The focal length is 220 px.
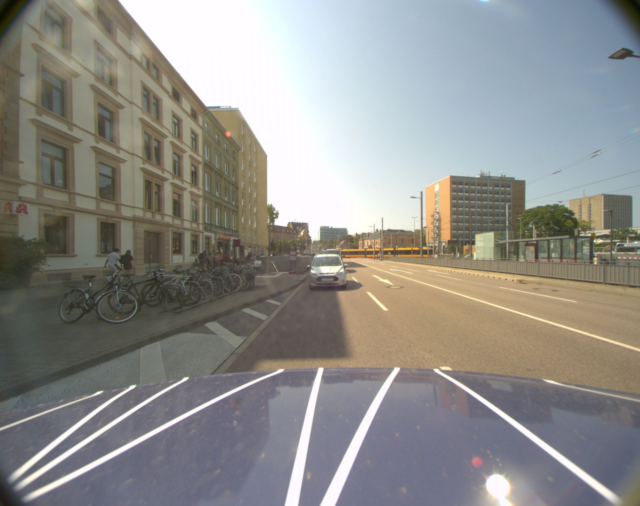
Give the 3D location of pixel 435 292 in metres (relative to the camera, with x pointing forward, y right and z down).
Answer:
(8.95, 4.54, 1.47)

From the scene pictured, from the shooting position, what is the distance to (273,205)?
66362 millimetres

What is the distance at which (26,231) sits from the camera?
32.4 feet

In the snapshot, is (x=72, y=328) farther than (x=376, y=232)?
No

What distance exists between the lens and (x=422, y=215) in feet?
90.7

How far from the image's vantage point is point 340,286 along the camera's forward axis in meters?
9.73

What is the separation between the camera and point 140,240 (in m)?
15.6

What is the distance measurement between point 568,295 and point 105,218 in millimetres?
23162

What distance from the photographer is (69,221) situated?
11521 millimetres

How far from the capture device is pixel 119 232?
14.2 metres

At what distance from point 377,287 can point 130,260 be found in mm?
12658

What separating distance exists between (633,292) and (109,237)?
89.3 ft

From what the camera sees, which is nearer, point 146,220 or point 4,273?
point 4,273

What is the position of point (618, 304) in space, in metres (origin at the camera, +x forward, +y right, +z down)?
(7.20, 9.54, 1.58)

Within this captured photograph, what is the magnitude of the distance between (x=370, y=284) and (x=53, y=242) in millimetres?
17363

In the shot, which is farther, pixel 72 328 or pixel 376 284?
pixel 376 284

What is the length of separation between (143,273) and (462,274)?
2376 centimetres

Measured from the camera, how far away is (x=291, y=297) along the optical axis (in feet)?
29.4

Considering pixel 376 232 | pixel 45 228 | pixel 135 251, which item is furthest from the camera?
pixel 376 232

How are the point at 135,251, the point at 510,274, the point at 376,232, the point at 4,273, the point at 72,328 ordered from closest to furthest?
the point at 72,328 → the point at 4,273 → the point at 510,274 → the point at 135,251 → the point at 376,232

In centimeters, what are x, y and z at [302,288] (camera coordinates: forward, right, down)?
(1138, -94, 167)

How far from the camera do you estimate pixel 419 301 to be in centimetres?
757

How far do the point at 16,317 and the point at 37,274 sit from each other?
17.2 ft
